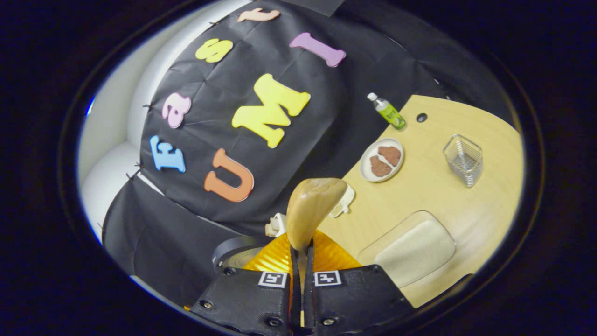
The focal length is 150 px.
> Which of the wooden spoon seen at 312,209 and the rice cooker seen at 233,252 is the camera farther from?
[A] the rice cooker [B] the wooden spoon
A
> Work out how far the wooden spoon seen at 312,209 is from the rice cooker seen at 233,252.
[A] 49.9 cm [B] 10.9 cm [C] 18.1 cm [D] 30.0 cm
D
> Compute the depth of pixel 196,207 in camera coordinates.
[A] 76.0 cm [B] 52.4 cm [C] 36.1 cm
A
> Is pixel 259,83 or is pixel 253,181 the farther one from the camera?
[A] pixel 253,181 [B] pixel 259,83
A
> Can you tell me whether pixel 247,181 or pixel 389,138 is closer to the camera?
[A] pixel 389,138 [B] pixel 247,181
A
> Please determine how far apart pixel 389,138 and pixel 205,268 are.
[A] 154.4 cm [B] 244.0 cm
A
